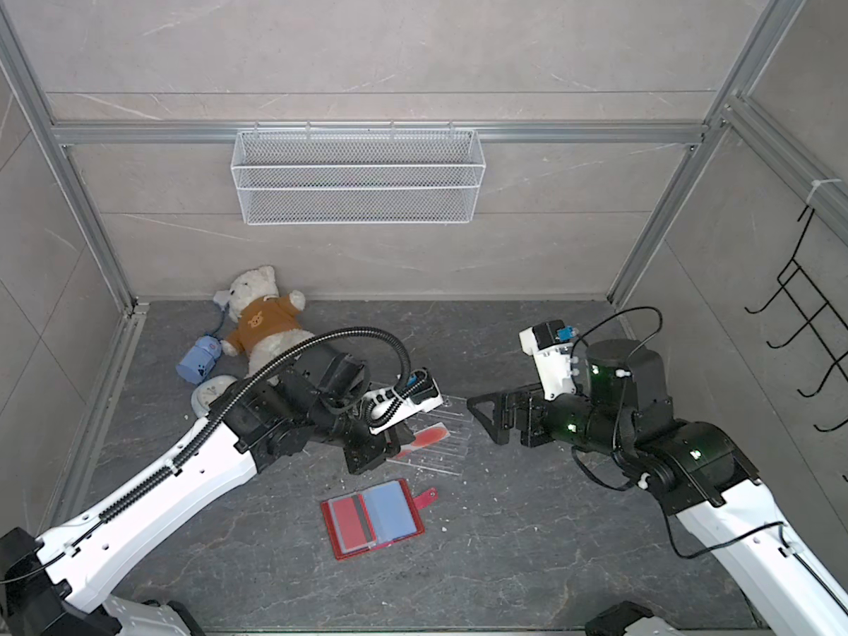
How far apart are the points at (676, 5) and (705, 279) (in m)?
0.479
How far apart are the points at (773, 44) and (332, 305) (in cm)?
90.6
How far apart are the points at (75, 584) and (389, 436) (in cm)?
33.9
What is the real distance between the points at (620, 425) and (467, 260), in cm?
73.3
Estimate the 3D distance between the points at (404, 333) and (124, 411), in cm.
61.8
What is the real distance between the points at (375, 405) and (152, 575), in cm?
52.8
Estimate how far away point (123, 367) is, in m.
1.129
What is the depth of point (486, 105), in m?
0.920
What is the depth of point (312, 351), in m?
0.530
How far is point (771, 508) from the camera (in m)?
0.446
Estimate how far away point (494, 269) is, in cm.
121.5
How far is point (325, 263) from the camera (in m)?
1.206
